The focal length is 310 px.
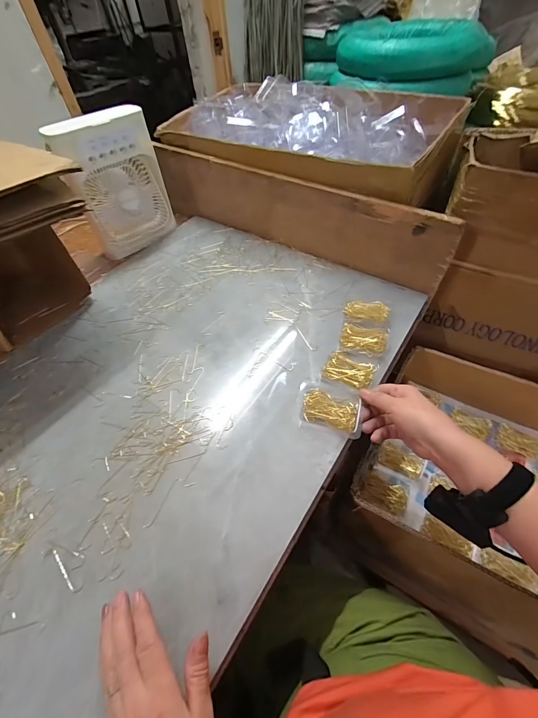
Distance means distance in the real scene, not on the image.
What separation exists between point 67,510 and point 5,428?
0.606 ft

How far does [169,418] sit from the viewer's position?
1.498 feet

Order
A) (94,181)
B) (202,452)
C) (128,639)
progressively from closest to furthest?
(128,639) < (202,452) < (94,181)

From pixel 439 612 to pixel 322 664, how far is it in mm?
478

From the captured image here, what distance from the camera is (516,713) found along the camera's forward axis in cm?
19.1

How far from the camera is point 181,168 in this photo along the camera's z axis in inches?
29.34

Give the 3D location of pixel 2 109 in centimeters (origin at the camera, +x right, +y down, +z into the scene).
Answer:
(-64.2, -59.9, 75.4)

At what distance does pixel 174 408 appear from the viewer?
46.8 cm

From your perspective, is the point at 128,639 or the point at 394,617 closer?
the point at 128,639

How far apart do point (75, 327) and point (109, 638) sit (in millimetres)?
489

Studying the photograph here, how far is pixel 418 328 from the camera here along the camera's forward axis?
2.298 ft

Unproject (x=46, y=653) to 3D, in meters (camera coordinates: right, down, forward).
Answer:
(-0.217, 0.288, 0.307)

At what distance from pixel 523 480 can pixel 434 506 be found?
0.105 meters

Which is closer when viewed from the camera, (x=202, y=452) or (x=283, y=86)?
(x=202, y=452)

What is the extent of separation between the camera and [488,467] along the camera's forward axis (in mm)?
320

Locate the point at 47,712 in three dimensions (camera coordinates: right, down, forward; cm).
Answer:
(-19.8, 31.5, 28.0)

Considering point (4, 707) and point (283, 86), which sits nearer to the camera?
point (4, 707)

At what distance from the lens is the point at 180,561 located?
0.349 m

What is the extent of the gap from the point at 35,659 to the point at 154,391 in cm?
30.8

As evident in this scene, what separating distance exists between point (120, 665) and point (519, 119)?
1.744m

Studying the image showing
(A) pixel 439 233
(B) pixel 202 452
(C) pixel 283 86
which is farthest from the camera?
(C) pixel 283 86

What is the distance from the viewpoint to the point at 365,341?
0.507 meters

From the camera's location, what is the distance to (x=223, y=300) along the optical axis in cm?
60.9
